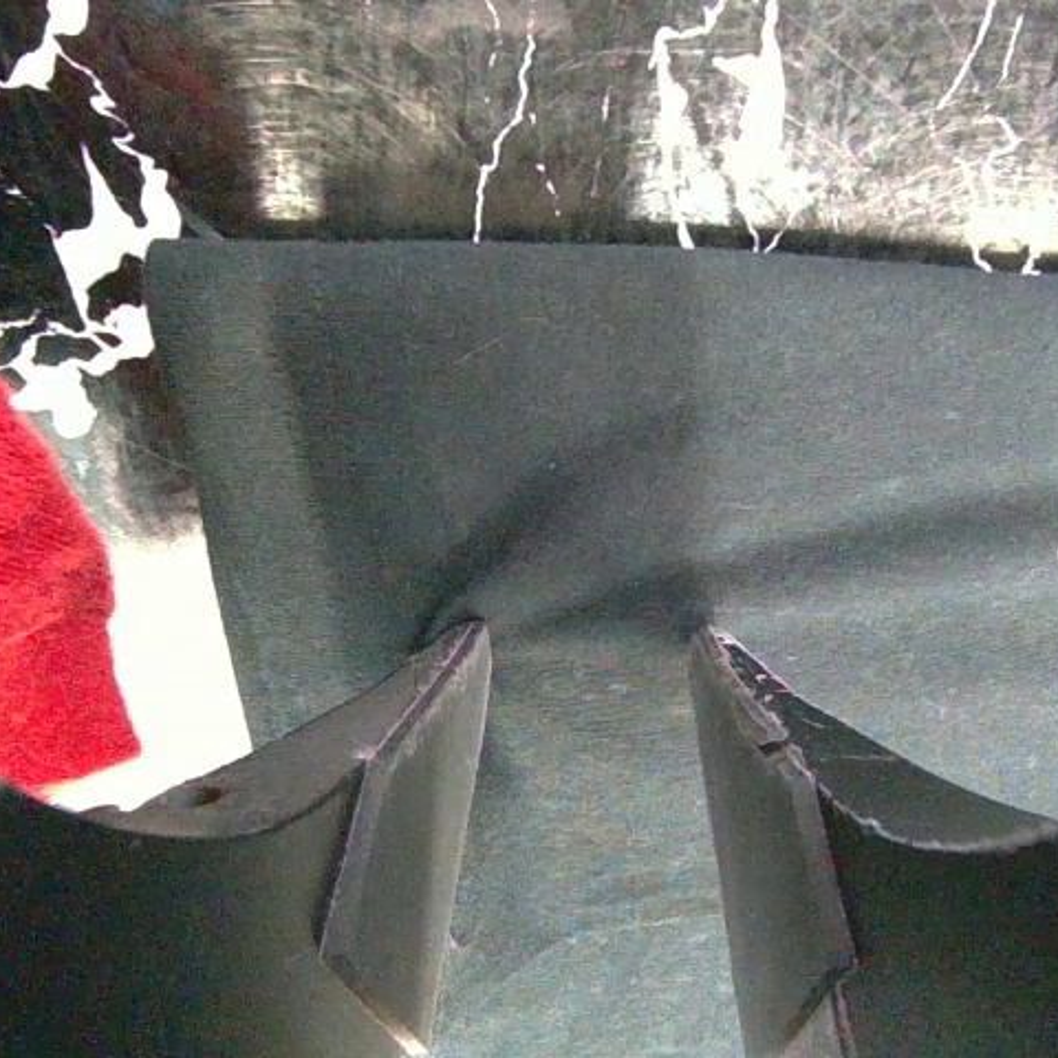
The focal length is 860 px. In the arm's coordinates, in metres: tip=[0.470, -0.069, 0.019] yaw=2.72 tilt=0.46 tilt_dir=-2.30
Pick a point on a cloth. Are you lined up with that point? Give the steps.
Cloth: at (1, 677)
Where the gripper would land: (580, 639)
Gap right in the image ≈ -0.063 m
Gap up in the image ≈ 0.034 m, ignoring height (the point only appears below the landing spot because of the viewpoint)
Image right, in the arm's axes = (cos(yaw), sin(yaw)) = (cos(2.72), sin(2.72)) = (-0.912, 0.409)
Image up, in the arm's axes = (-sin(yaw), cos(yaw)) = (-0.409, -0.912)
Move = gap right · image right + gap up · image up = -0.063 · (-0.912, 0.409) + 0.034 · (-0.409, -0.912) = (0.044, -0.057) m
Goal = tip + move = (0.470, -0.069) + (0.044, -0.057) = (0.514, -0.126) m
Distance to move = √(0.044² + (-0.057)²) = 0.072 m
Lined up (within 0.02 m)? 0.072 ≥ 0.02, so no
